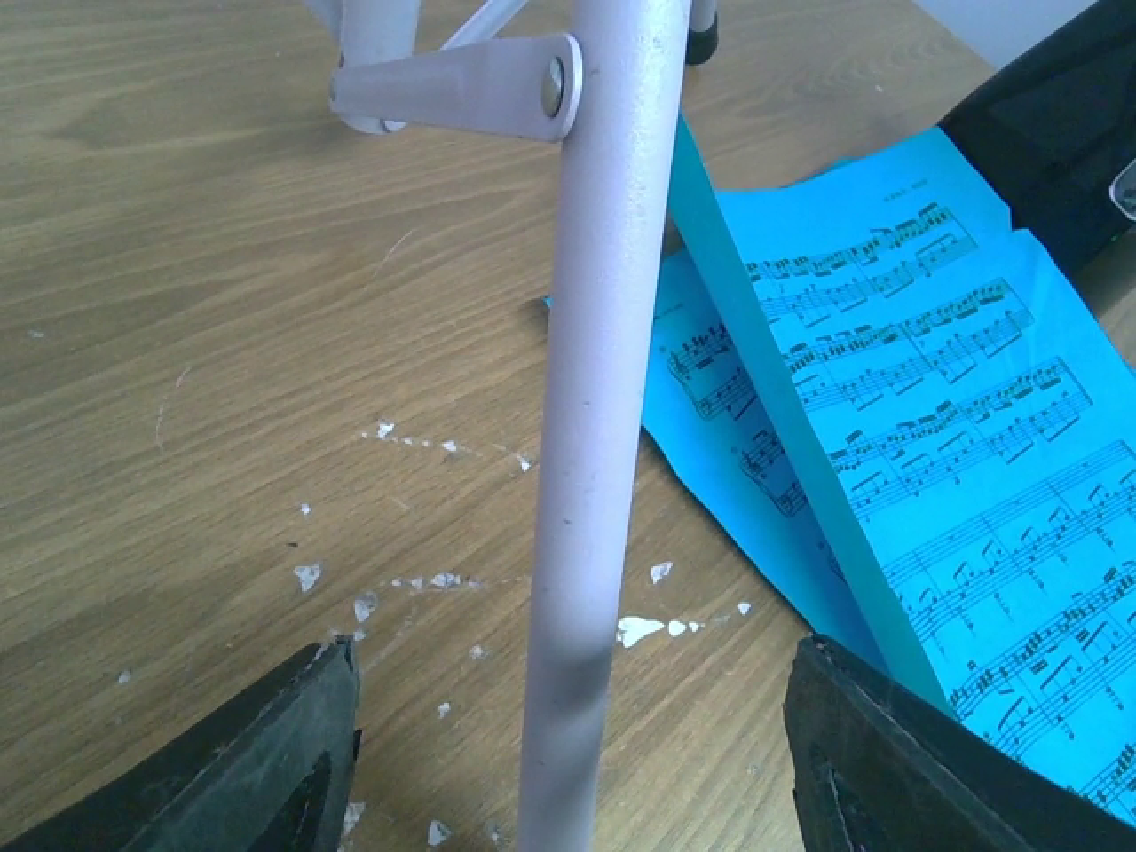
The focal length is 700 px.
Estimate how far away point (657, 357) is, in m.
0.226
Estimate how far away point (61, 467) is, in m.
0.157
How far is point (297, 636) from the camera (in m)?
0.155
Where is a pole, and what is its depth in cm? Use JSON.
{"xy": [616, 149], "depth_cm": 7.3}
